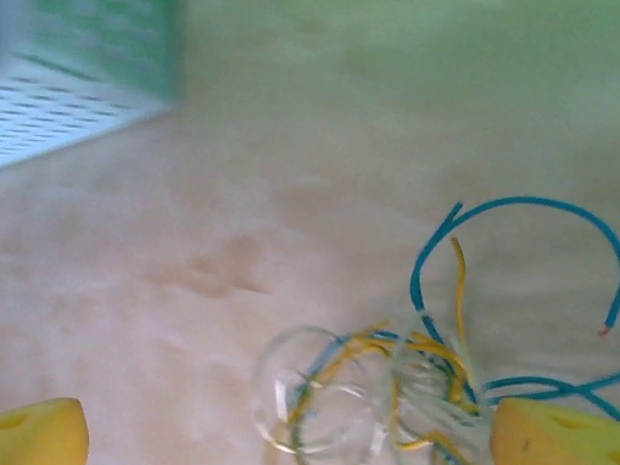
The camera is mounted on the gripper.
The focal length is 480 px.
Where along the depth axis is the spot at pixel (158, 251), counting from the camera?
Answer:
0.243 m, roughly.
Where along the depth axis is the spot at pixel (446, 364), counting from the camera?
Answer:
0.154 m, roughly.
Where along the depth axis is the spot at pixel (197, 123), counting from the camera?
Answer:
0.234 m, roughly.
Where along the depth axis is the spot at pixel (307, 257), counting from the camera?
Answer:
0.192 m, roughly.
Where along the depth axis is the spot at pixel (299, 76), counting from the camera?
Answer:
0.201 m, roughly.
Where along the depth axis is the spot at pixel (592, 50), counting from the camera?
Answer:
0.142 m, roughly.
